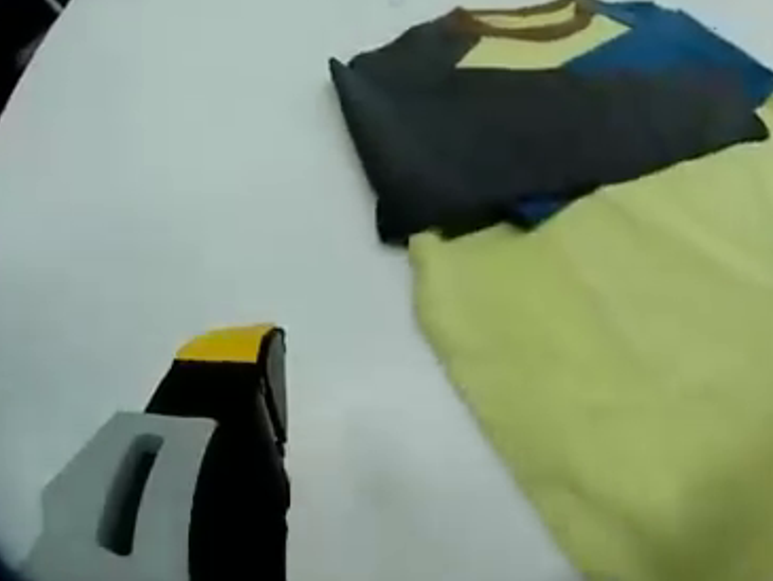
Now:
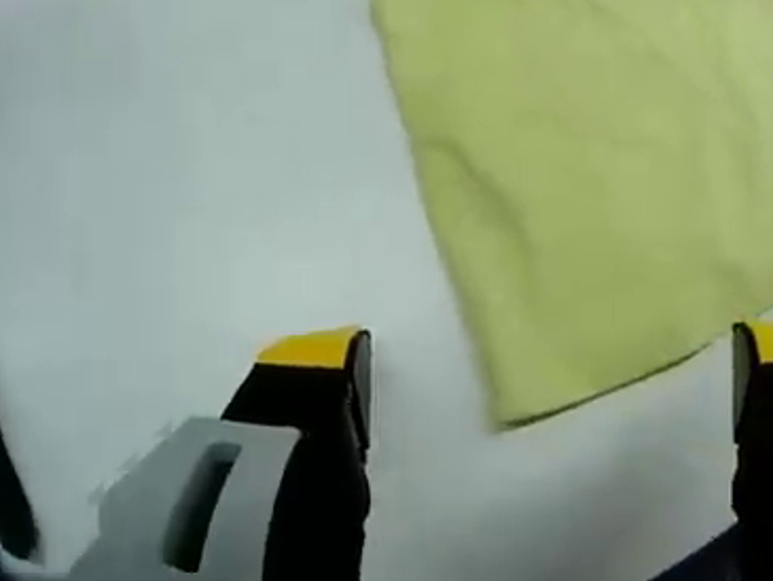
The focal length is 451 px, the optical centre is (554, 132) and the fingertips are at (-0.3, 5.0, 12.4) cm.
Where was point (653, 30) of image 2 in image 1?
[704, 234]
